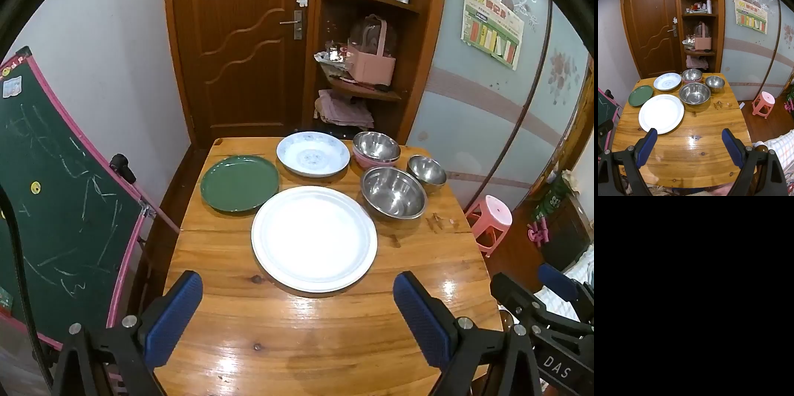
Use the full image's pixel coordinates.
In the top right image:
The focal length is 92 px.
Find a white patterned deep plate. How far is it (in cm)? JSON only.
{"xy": [667, 81], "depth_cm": 58.4}
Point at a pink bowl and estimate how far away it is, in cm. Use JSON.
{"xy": [692, 76], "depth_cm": 54.7}
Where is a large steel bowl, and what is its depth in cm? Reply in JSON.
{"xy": [694, 93], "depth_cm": 49.2}
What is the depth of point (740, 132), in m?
0.341
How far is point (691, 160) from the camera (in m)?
0.290
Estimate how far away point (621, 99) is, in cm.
104.3
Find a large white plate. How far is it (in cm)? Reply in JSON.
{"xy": [661, 113], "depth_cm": 43.1}
